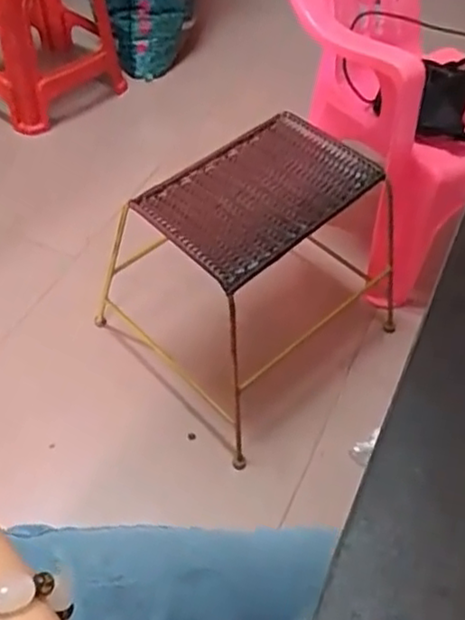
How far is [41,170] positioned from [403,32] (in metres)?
1.01

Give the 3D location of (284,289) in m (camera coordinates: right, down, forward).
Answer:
(0.095, -0.039, 1.238)

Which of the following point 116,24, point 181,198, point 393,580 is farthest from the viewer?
point 116,24

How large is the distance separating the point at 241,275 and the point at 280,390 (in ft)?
1.05

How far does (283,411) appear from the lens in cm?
115.5

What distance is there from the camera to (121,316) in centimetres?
118.1

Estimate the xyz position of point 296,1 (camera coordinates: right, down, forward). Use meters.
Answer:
(0.098, -0.468, 0.991)

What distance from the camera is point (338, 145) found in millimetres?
1042

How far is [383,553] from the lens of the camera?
11.52 inches

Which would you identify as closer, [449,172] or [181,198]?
[181,198]

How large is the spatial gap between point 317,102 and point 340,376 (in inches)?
20.20

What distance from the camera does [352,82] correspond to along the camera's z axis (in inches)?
45.31

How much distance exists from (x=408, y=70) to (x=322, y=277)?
16.10 inches

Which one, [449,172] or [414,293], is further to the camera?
[414,293]

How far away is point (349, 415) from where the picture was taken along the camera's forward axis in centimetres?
115.1

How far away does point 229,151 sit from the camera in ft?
3.46

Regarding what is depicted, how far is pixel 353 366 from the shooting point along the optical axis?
1.19 meters

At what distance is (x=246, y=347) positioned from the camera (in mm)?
1208

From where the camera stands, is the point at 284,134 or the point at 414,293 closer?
the point at 284,134

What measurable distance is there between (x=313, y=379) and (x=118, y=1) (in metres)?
1.05

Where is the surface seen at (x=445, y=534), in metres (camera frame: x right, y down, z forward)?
(0.090, 0.095, 0.300)

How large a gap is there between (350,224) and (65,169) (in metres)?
0.84

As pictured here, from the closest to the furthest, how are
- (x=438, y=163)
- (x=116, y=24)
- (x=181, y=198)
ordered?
(x=181, y=198), (x=438, y=163), (x=116, y=24)
